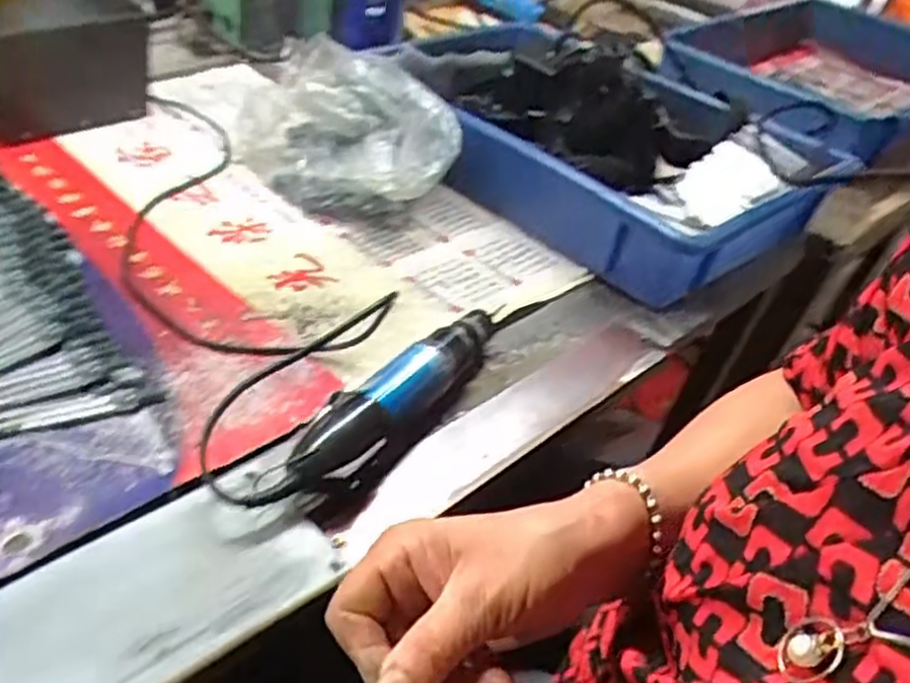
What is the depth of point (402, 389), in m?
0.492
